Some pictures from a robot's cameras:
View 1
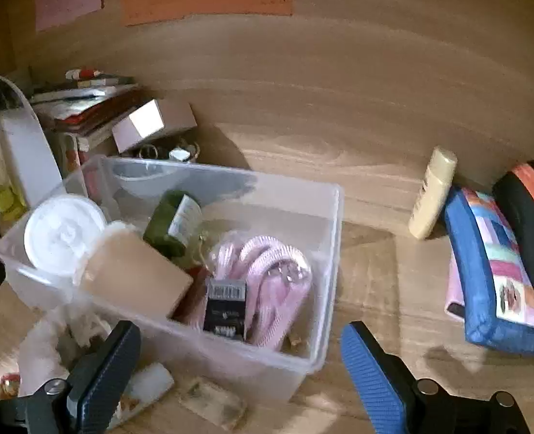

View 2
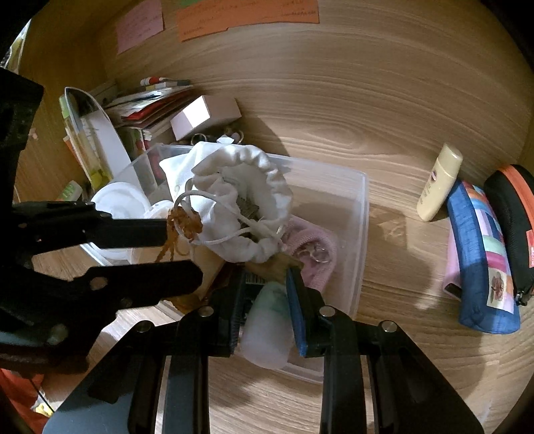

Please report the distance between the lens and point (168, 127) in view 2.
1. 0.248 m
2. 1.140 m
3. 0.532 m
1. 0.248 m
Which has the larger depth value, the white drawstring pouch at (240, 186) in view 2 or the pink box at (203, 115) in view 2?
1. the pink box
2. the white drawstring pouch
1. the pink box
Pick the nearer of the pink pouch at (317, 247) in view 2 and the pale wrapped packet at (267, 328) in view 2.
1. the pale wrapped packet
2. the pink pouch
1. the pale wrapped packet
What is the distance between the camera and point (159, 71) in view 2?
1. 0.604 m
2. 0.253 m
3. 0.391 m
2. 0.253 m
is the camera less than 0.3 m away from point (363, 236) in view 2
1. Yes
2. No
1. Yes
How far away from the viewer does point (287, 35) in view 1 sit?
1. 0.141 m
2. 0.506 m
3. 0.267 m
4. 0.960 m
3. 0.267 m
